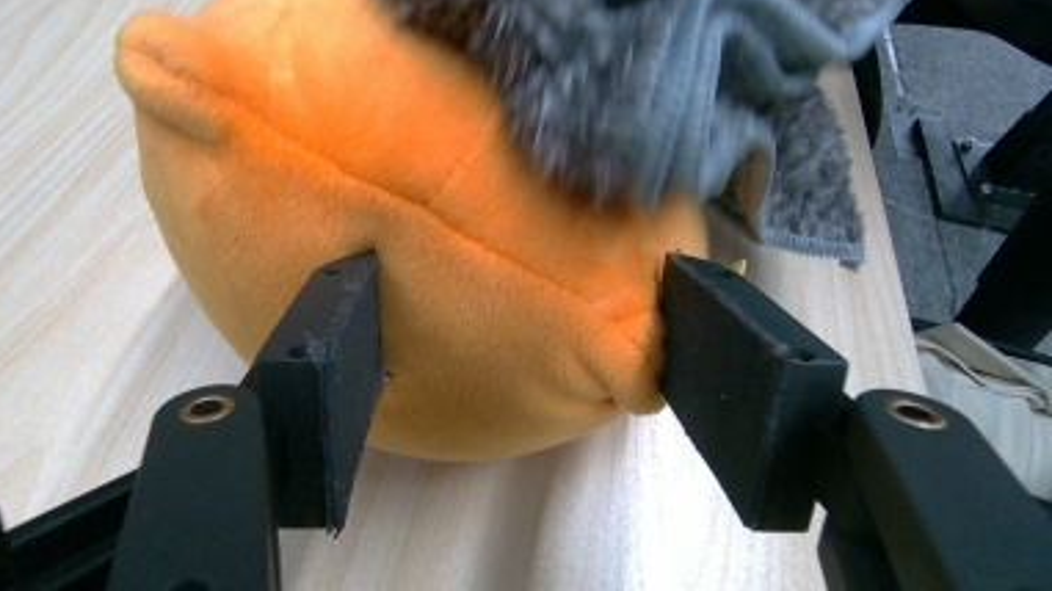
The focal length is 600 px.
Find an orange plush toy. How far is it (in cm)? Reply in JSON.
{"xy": [329, 153], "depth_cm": 8.8}
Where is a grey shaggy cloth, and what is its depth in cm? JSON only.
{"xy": [658, 92], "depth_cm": 9.0}
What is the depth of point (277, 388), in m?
0.068
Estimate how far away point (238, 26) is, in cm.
9.0
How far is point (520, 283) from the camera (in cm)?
8.9
